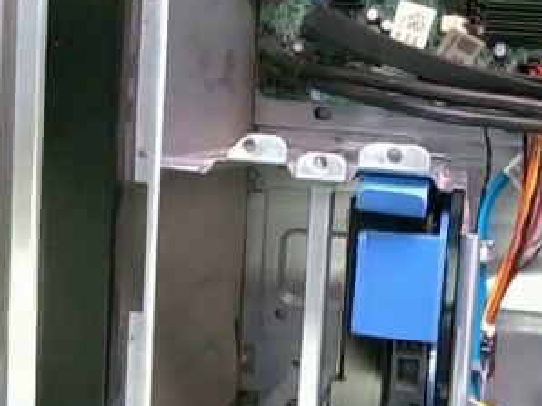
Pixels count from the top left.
1. Along the viewing direction, how far away is the disk located at 397,275? Report lengths in meters.
0.173 meters
2. Under 0.1 meters from the camera, the spot at pixel 146,152?
nope
3. What is the depth value of the spot at pixel 186,335? Report lengths in meters.
0.271 meters
4. Measure how much further back the spot at pixel 528,294 is relative to the spot at pixel 421,357. Report lengths in meters.
0.138 meters
